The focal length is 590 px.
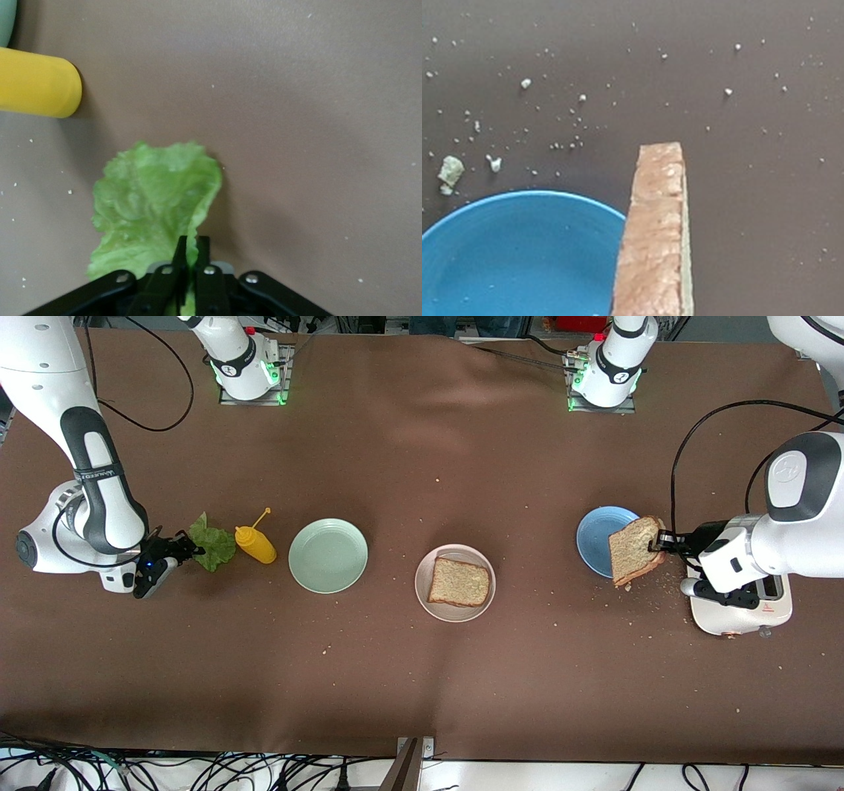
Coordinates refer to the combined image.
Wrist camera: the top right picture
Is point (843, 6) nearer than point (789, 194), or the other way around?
point (843, 6)

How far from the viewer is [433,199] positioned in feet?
1.304

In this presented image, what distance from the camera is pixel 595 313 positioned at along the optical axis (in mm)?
437

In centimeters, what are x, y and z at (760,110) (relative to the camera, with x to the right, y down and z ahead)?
(9.2, -3.4, 42.5)

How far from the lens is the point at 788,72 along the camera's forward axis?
42.2 cm

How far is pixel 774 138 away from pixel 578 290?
18.2 cm

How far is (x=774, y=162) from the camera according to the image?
43.9 centimetres

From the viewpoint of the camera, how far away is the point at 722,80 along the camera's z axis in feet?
1.357

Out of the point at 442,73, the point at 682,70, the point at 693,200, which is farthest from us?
the point at 693,200

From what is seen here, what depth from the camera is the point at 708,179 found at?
1.415ft

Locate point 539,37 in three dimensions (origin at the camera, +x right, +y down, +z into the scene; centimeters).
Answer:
(-5.7, -7.4, 38.4)

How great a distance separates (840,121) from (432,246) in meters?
0.302

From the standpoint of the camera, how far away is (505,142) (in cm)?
39.7

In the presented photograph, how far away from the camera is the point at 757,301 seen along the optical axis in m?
0.469

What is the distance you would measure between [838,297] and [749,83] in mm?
205

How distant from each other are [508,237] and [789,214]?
0.695 ft

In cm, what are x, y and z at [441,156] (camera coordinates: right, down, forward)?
(-12.1, 0.0, 39.1)

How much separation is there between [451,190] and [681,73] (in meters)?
0.170

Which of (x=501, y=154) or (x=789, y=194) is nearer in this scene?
(x=501, y=154)

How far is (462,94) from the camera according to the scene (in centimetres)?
38.4

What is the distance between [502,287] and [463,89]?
13.8 cm

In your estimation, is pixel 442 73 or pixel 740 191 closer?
pixel 442 73

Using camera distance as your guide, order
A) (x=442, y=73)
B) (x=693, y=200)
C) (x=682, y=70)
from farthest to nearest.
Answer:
(x=693, y=200) → (x=682, y=70) → (x=442, y=73)
